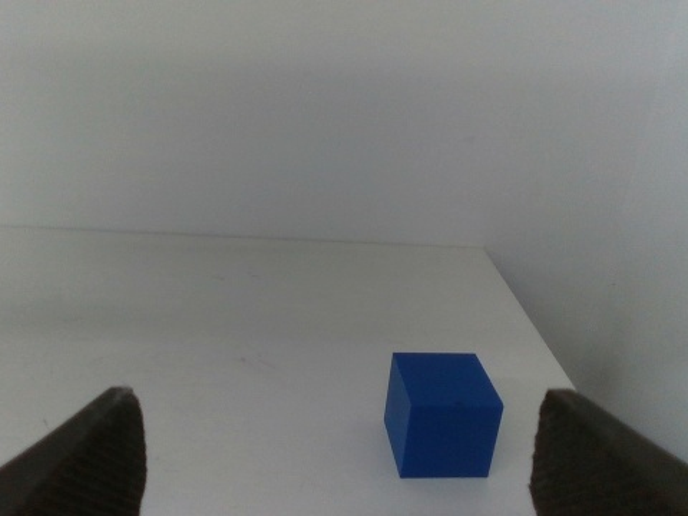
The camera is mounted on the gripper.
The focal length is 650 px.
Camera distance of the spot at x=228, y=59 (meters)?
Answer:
roughly 0.580 m
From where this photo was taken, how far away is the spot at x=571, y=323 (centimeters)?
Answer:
roughly 71.3 cm
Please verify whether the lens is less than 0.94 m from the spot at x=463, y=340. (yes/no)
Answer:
yes
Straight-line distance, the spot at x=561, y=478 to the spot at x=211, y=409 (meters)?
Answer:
roughly 0.317 m
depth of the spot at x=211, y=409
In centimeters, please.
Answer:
roughly 39.8 cm
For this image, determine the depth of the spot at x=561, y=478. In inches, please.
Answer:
roughly 4.3 in
